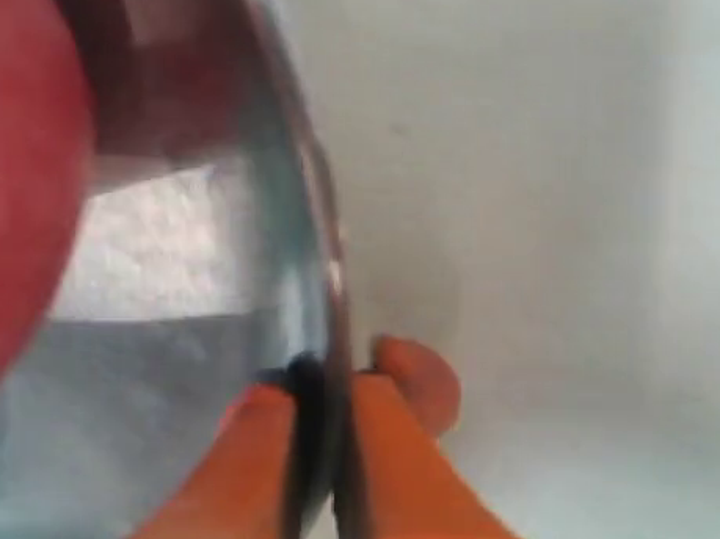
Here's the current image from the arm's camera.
* **the spot at pixel <686, 441> z-depth:** 0.136 m
* **estimated depth of the spot at pixel <363, 260>:** 0.149 m
* **depth to the spot at pixel <618, 426>:** 0.139 m
* **the spot at pixel <96, 524> camera distance:** 0.152 m
* **shallower of the spot at pixel <565, 185> and the spot at pixel <40, 461>:** the spot at pixel <565, 185>
* **the spot at pixel <490, 185> depth:** 0.136 m
